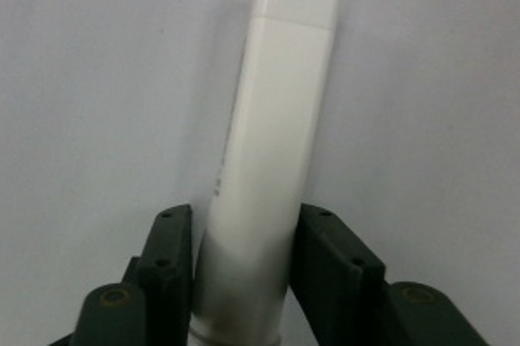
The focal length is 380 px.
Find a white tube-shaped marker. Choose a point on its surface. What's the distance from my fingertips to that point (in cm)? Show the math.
Where the fingertips would meet: at (244, 233), depth ≈ 11.4 cm
White tube-shaped marker: at (240, 282), depth ≈ 8.0 cm
Ahead = object depth - fingertip depth = 8.0 - 11.4 = -3.4 cm
Right of the fingertips ≈ -0.4 cm
Down from the fingertips ≈ 0.8 cm
Straight-line distance = √(ahead² + right² + down²) = √((-3.4)² + (-0.4)² + 0.8²) = 3.5 cm
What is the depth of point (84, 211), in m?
0.115
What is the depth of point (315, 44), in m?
0.084
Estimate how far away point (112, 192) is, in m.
0.113
